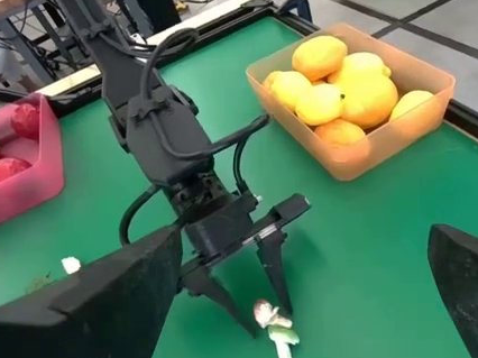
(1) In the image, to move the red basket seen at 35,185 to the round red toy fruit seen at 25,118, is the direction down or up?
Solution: Up
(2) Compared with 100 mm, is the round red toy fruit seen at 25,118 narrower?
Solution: Yes
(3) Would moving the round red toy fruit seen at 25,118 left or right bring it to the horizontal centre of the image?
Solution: Right
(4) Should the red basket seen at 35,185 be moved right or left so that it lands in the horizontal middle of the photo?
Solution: Right
